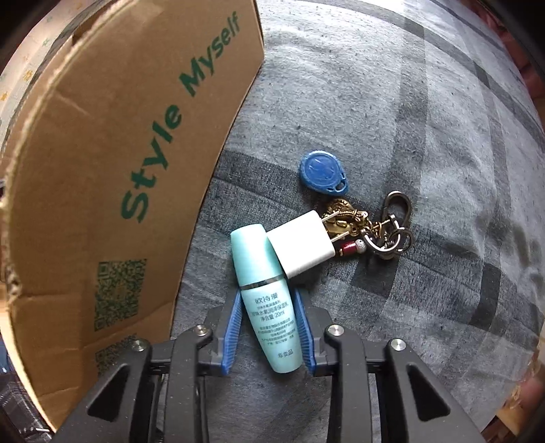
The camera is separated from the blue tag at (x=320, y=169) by 4.7 inches.
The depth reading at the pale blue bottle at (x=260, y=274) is 4.2 inches.
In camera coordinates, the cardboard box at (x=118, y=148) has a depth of 2.1 inches.
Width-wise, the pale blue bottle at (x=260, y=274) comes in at 1.0 inches.
